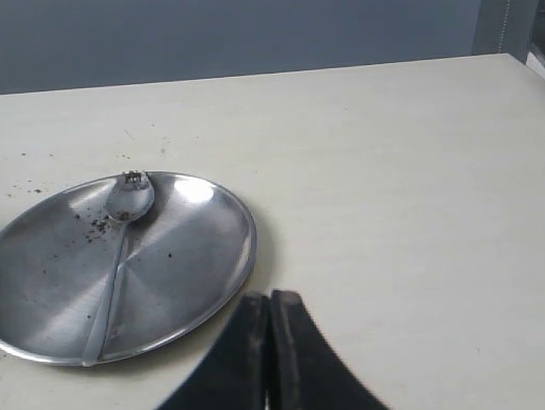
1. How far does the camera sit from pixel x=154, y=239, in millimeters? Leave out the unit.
413
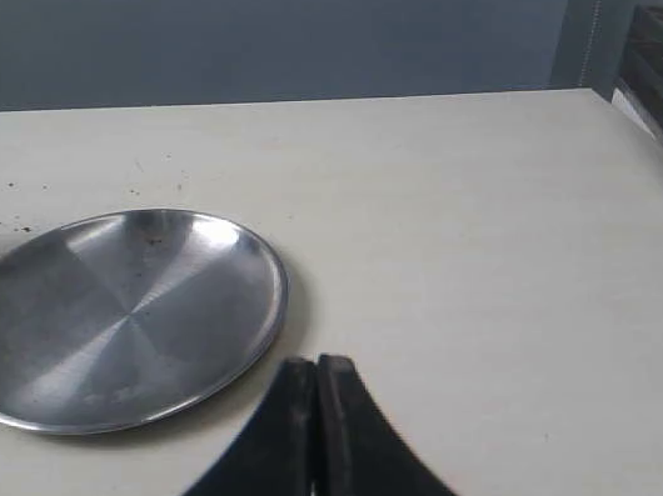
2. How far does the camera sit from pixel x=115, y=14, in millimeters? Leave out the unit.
898
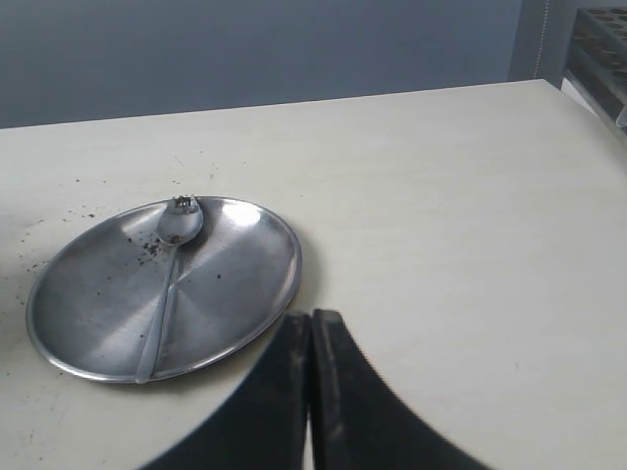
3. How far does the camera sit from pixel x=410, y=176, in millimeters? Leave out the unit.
509
